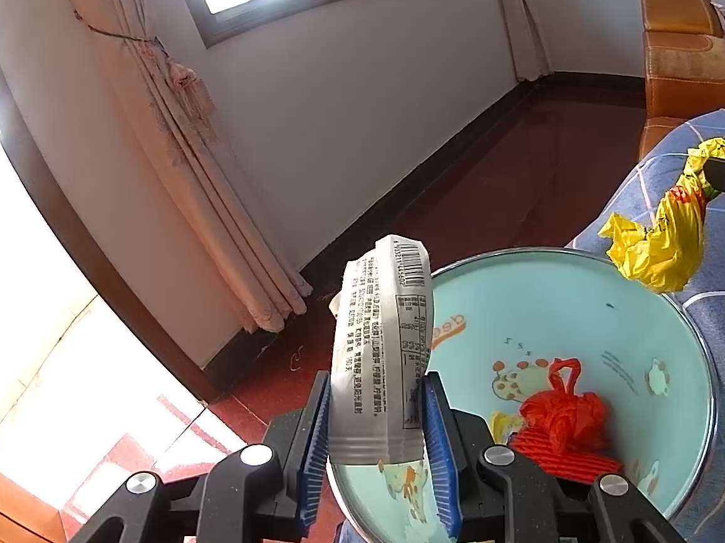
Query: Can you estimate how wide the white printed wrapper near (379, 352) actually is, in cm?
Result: 3.1 cm
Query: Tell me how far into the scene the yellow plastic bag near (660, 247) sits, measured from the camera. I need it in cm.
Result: 14.6 cm
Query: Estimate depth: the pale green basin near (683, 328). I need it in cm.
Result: 17.1 cm
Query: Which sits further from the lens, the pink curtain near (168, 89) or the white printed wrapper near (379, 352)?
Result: the pink curtain
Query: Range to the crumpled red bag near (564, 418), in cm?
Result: 28.3 cm
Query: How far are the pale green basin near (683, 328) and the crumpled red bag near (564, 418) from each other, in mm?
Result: 142 mm
